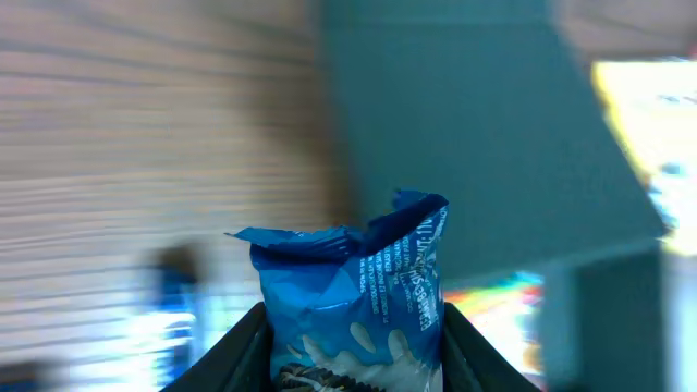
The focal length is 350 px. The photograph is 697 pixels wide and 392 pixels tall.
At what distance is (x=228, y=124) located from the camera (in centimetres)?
22.1

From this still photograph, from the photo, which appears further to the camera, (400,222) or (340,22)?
(340,22)

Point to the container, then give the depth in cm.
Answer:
(468, 130), 21.6 cm

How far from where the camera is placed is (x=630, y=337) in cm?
23.9

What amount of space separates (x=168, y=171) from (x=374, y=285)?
0.184 metres

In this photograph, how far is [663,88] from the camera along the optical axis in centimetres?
29.0

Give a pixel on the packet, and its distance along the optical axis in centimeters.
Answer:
[354, 284], 7.3 centimeters

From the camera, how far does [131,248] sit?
20.9 cm

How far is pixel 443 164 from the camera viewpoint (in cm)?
20.2

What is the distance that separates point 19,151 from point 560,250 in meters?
0.303

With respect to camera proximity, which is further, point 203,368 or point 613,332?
point 613,332

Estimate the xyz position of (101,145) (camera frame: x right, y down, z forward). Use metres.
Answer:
(-0.144, -0.029, 0.203)

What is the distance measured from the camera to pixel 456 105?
0.223 m

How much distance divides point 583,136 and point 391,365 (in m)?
0.229

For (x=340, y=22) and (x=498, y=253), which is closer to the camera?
(x=498, y=253)

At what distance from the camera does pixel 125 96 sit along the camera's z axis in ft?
0.671

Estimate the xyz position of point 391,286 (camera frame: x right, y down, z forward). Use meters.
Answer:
(0.008, 0.019, 0.073)

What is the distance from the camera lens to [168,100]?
0.211 m

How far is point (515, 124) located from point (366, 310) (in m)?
0.197
